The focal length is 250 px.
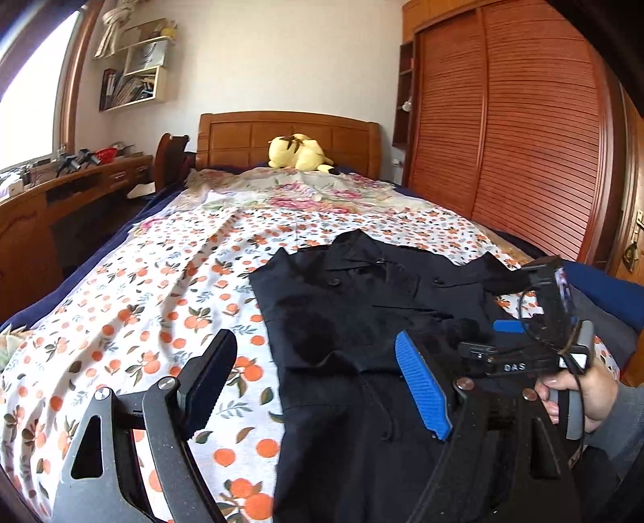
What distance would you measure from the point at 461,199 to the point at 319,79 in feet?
4.658

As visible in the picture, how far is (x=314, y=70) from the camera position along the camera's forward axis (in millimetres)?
1489

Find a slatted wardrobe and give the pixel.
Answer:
[523, 133]

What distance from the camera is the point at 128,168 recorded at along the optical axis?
3.931 ft

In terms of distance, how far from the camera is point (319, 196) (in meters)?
1.124

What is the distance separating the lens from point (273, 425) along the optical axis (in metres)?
0.204

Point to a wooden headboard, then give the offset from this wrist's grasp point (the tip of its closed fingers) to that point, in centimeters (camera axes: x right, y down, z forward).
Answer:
(285, 125), offset (-22.6, -112.1, 148.7)

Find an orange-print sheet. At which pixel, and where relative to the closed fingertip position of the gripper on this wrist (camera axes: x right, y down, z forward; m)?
(141, 322), offset (-0.266, 0.043, 0.176)

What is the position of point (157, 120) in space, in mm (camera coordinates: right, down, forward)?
(-1249, -1193, 1402)

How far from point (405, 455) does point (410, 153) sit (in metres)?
1.805

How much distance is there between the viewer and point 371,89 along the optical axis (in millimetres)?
1625

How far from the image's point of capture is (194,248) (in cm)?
54.8

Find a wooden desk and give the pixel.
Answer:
(60,193)

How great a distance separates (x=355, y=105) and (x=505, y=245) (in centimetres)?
165.1

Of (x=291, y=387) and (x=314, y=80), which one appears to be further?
(x=314, y=80)

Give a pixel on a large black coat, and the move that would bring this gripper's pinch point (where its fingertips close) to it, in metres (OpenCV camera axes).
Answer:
(354, 322), offset (0.059, 0.042, 0.235)

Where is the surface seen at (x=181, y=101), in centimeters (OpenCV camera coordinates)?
(-104.3, -131.4, 138.3)

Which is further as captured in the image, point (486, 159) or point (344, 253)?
point (486, 159)

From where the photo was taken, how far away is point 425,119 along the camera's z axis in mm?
1333

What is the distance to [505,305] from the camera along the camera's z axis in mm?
427

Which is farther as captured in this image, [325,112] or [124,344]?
[325,112]

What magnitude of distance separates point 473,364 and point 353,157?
6.094ft
